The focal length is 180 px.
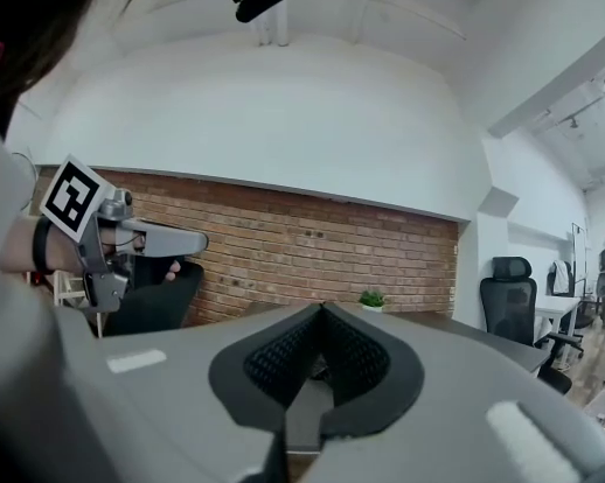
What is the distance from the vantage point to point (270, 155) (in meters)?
0.928

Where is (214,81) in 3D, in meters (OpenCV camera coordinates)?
(-0.737, -1.214, 0.974)

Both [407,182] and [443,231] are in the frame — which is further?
[443,231]

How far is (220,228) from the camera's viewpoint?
3.405ft

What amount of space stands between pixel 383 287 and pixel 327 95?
1361 millimetres

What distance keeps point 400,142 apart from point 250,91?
1.120m

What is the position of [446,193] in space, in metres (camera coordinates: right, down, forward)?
(0.968, -0.302, 0.922)

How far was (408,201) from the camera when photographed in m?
0.915

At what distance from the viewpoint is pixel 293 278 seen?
1.018 meters

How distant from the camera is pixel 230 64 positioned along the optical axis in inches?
39.10

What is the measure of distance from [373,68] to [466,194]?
4.380ft

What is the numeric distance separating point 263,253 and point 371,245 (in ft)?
2.149

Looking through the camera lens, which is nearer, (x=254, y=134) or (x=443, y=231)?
(x=254, y=134)

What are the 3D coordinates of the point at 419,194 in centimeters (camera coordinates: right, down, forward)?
(72.7, -27.9, 91.9)

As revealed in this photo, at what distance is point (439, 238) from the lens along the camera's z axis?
1.034m

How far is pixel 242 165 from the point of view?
923 millimetres

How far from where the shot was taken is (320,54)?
1016mm

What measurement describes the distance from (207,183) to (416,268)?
1484 millimetres

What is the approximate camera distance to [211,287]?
1.010 m

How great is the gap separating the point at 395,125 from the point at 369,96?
12.36 inches

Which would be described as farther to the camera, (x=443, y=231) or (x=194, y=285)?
(x=443, y=231)
